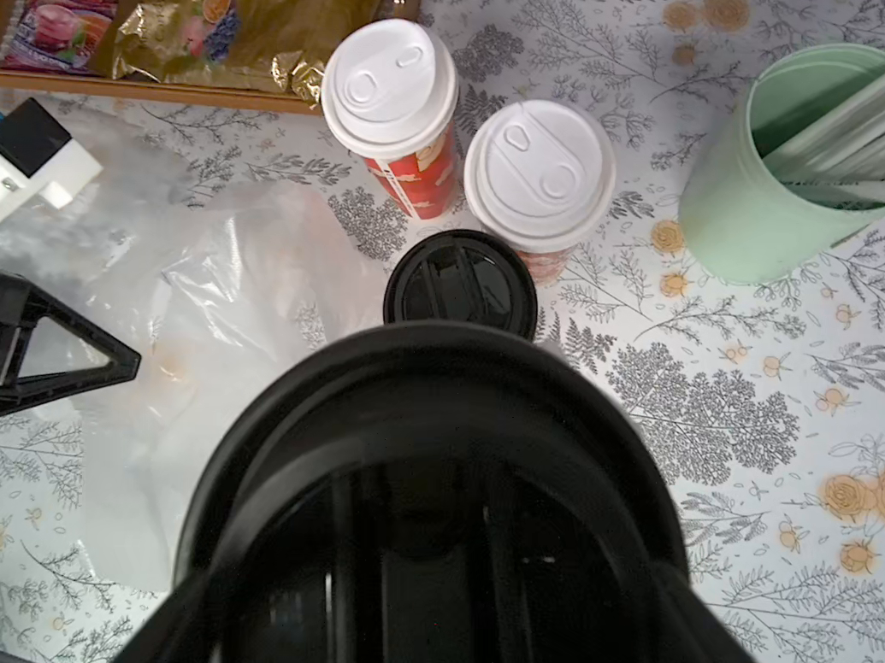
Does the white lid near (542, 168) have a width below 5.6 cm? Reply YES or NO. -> NO
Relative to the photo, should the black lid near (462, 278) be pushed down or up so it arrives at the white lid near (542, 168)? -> up
